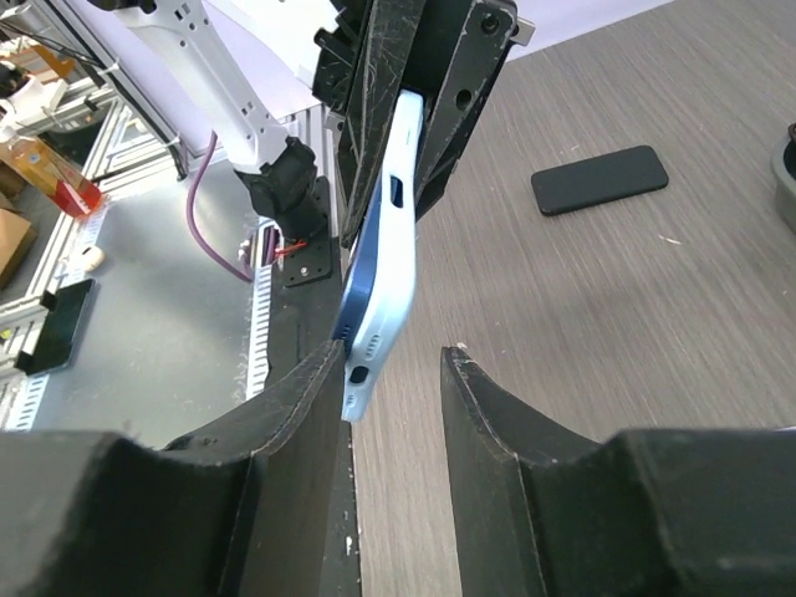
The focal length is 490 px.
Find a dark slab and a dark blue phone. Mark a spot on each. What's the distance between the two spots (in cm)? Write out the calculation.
Dark slab: pixel (601, 179), depth ≈ 57.6 cm
Dark blue phone: pixel (351, 295), depth ≈ 14.4 cm
Difference across the image ≈ 28.9 cm
Depth difference = 57.6 - 14.4 = 43.2 cm
Total distance = √(difference across the image² + depth difference²) = √(28.9² + 43.2²) = 52.0 cm
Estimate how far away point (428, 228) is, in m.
0.631
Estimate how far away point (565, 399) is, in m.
0.456
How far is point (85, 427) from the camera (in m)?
0.624
